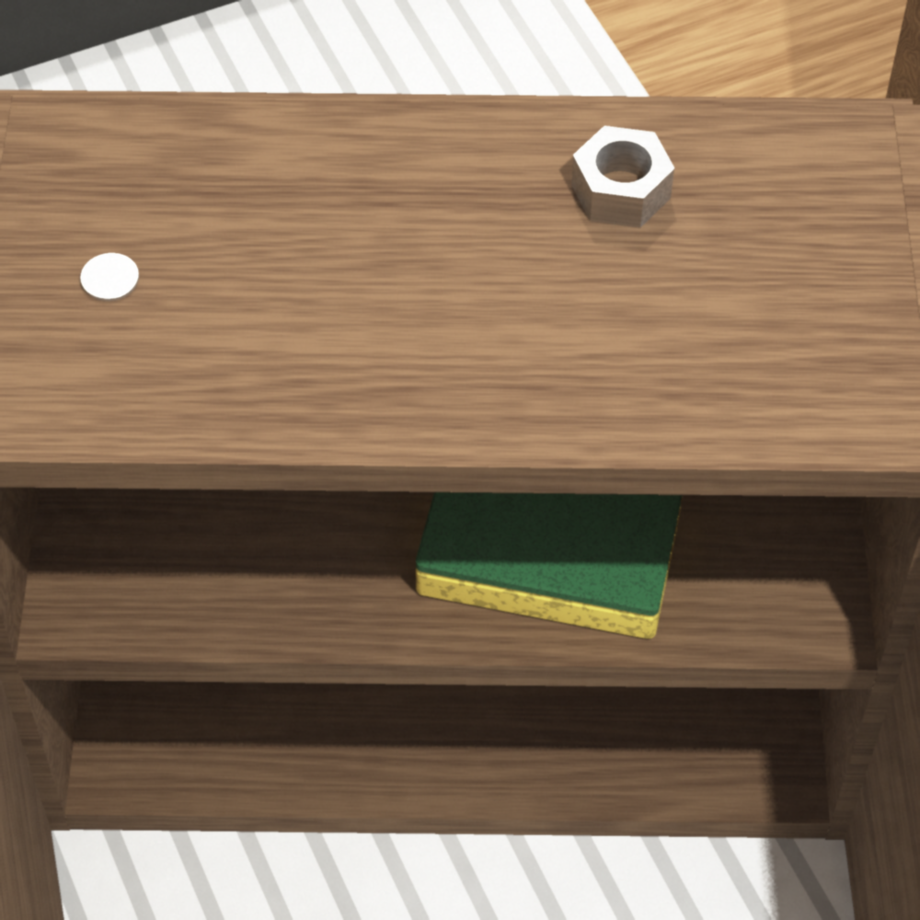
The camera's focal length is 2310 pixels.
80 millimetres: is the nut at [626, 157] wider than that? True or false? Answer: false
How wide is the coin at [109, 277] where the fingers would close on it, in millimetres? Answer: About 20 millimetres, judging by the image.
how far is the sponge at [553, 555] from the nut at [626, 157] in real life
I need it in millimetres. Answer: 157 millimetres or so.
